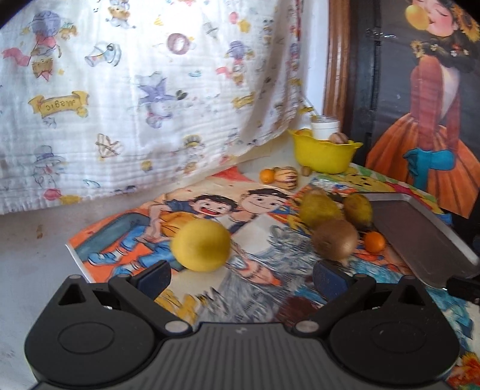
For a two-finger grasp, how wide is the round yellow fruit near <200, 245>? 6 cm
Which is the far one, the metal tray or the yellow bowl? the yellow bowl
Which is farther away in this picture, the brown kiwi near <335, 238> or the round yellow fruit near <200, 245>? the brown kiwi
